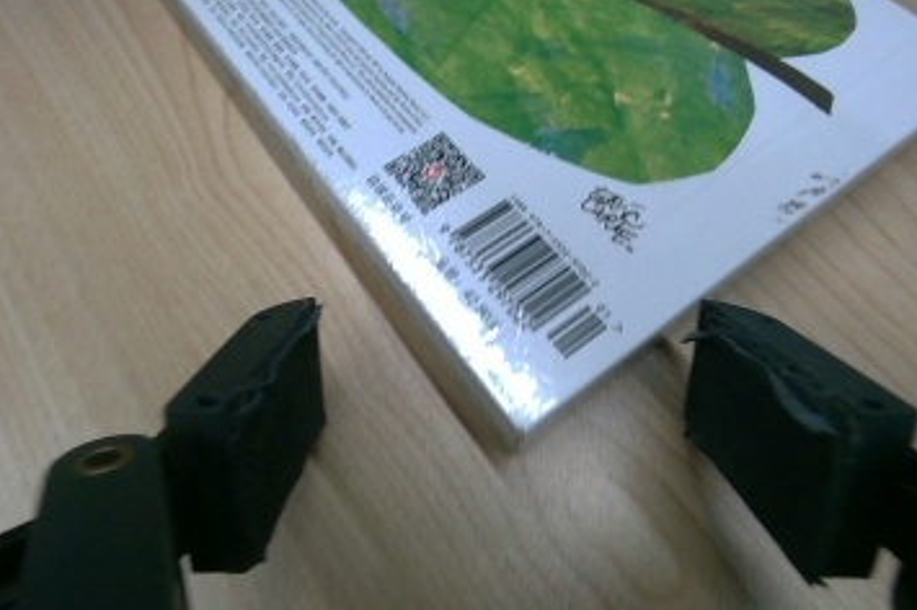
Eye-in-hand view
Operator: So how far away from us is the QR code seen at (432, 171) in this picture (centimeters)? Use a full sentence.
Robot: The range from the camera to the QR code seen at (432, 171) is 11.3cm.
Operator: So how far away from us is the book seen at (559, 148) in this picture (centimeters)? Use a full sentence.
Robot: The range from the camera to the book seen at (559, 148) is 11.4cm.
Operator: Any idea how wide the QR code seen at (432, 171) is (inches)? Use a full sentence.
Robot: The true width of the QR code seen at (432, 171) is 0.5in.
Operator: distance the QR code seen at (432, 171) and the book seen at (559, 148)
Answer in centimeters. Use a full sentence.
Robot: The estimated distance from the book seen at (559, 148) to the QR code seen at (432, 171) is 2.6cm.
